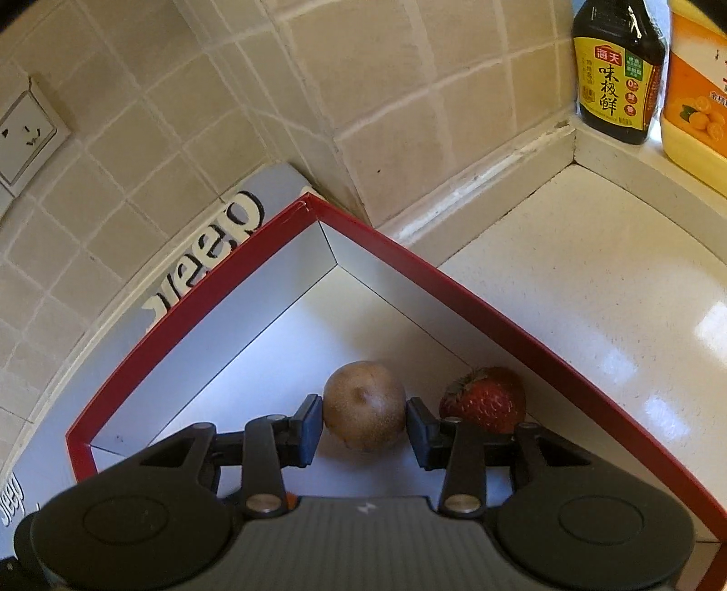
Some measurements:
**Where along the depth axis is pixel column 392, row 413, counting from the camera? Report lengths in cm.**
~12.6 centimeters

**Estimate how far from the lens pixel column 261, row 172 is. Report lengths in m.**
~0.285 meters

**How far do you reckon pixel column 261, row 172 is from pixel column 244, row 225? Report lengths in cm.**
~5.5 centimeters

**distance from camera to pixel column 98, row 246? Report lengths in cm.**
~26.7 centimeters

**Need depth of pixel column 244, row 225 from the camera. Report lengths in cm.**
~27.9 centimeters

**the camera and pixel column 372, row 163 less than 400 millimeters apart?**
Yes

